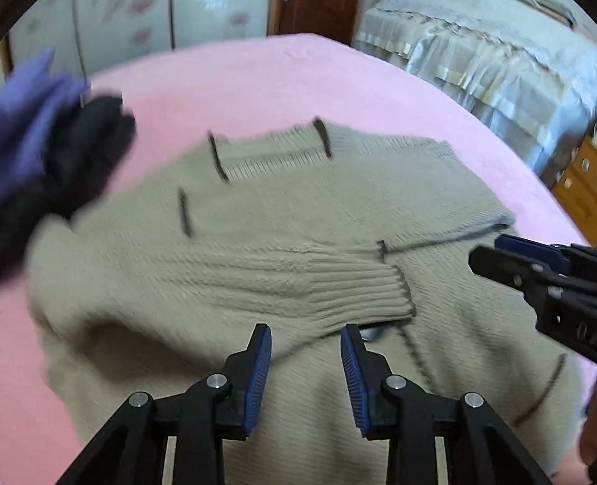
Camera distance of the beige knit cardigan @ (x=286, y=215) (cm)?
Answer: The beige knit cardigan @ (x=286, y=215) sits about 25.5 cm away.
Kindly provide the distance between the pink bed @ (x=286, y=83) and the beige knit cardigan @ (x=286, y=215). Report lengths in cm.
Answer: I get 44.3 cm.
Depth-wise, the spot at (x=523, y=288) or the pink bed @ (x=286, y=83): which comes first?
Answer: The spot at (x=523, y=288).
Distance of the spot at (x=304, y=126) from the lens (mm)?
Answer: I'd estimate 382 mm.
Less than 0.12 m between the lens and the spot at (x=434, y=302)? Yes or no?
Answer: No
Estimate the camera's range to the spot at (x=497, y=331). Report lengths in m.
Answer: Approximately 0.193 m.
